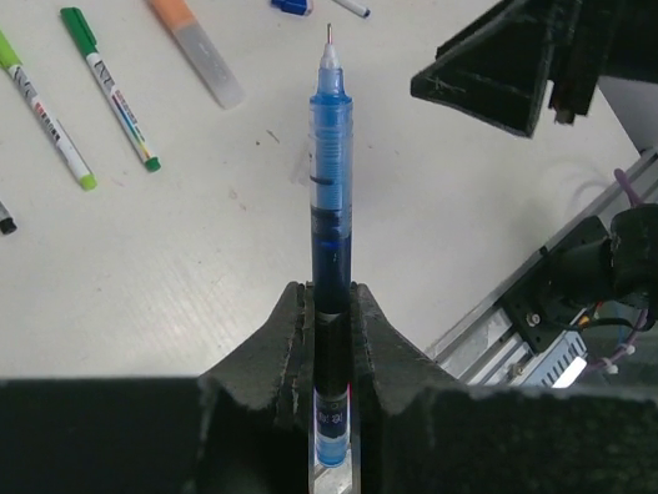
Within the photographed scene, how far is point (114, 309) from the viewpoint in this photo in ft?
1.111

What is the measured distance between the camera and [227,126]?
0.408 m

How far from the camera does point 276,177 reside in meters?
0.416

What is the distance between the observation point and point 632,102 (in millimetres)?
683

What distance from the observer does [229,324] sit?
1.213 ft

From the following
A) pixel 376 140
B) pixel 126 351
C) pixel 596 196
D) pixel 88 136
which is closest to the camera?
pixel 126 351

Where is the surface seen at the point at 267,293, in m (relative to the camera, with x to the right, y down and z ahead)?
(-0.048, 0.037, 0.388)

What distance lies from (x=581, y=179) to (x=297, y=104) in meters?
0.375

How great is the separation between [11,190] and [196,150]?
0.131 m

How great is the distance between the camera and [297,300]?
12.5cm

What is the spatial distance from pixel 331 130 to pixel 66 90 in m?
0.334

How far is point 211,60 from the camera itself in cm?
40.2

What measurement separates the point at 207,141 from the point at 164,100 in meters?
0.047

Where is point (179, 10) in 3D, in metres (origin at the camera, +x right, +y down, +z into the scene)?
(-0.123, -0.194, 0.395)

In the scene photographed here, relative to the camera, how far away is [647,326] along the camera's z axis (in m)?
0.450

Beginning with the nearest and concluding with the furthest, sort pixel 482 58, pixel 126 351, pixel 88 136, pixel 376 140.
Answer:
pixel 482 58, pixel 126 351, pixel 88 136, pixel 376 140

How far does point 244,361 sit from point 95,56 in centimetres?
36.1

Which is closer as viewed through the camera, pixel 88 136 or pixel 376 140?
pixel 88 136

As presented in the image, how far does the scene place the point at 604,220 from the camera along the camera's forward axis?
0.597 metres

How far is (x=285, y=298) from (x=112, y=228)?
0.266 m

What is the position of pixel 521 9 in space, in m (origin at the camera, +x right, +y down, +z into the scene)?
(0.093, -0.115, 0.231)

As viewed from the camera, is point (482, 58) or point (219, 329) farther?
point (219, 329)

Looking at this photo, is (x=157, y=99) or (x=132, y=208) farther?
(x=157, y=99)
